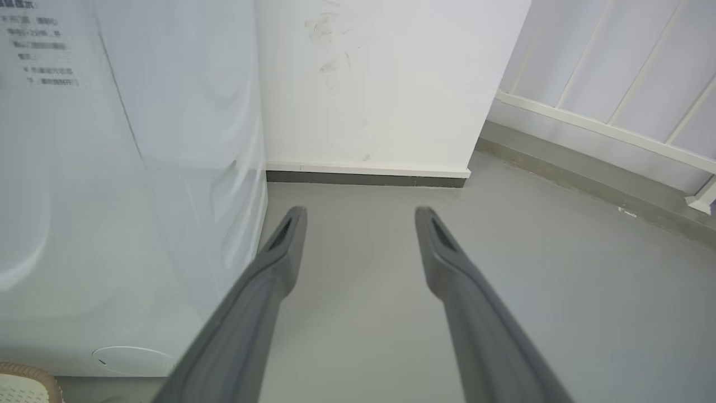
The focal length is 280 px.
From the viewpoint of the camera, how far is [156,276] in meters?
0.28

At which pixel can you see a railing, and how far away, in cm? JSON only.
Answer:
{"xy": [603, 129], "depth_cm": 119.9}

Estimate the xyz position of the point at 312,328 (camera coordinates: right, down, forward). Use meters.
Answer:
(-0.089, 0.259, 0.546)

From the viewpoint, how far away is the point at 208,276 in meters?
0.35

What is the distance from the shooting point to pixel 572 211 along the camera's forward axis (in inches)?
38.75

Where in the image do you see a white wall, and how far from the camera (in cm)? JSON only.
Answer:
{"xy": [386, 84], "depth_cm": 80.0}

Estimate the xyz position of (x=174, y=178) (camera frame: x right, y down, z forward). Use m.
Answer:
(-0.172, -0.019, 0.257)

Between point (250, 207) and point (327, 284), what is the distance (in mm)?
244

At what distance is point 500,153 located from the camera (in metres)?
1.29

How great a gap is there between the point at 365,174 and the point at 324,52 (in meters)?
0.39

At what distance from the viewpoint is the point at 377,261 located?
70.5 centimetres

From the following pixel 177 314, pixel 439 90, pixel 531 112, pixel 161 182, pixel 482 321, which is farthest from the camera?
pixel 531 112

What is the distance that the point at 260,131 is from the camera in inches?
28.47

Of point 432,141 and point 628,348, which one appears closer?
point 628,348

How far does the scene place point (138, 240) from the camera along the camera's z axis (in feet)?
0.80

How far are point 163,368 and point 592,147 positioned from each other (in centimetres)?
172.4

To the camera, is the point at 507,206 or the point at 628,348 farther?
the point at 507,206

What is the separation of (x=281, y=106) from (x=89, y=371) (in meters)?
0.70

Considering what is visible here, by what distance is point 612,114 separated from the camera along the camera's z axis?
46.45 inches
